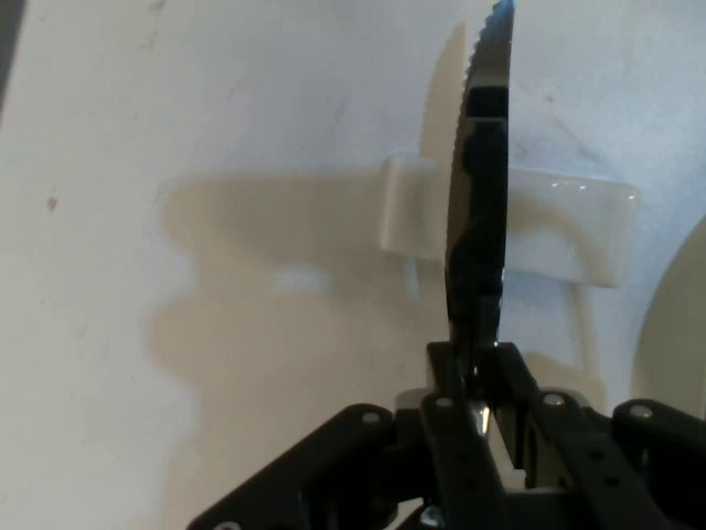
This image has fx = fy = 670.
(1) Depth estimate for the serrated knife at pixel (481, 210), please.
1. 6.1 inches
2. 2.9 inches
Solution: 1.
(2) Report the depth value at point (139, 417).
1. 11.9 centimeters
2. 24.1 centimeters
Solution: 2.
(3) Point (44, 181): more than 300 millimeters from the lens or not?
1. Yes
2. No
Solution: 2.
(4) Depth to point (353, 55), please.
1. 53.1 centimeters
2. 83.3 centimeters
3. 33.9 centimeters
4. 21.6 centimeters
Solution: 4.
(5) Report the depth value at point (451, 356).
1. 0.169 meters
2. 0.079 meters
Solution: 1.
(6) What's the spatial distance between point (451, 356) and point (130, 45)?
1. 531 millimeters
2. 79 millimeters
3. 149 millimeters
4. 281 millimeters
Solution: 3.
